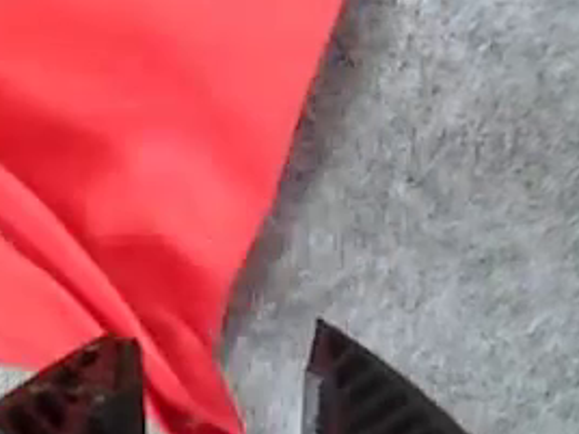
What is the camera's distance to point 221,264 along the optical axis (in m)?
0.168

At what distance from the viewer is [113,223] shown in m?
0.168

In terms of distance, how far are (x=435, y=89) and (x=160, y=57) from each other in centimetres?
4.6

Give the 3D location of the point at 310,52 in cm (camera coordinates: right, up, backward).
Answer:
(0.3, 2.7, -16.1)

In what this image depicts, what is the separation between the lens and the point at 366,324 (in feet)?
0.567

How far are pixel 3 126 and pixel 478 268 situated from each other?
0.085 meters

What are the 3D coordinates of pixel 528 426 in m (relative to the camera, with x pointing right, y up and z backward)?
(0.042, -0.037, -0.180)

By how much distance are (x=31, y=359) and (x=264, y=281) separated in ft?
0.140

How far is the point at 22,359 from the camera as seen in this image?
0.167 meters

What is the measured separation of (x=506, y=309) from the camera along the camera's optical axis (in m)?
0.175

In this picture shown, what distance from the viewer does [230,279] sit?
16.8 centimetres

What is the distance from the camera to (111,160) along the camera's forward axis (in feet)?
0.547

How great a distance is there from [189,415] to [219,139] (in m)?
0.049

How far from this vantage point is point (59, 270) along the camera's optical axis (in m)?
0.165

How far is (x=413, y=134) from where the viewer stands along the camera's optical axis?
6.59 inches

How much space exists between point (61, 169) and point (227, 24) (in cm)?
3.8

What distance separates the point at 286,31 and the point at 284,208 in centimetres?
3.0

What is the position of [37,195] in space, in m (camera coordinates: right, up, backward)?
(-0.043, 0.004, -0.165)
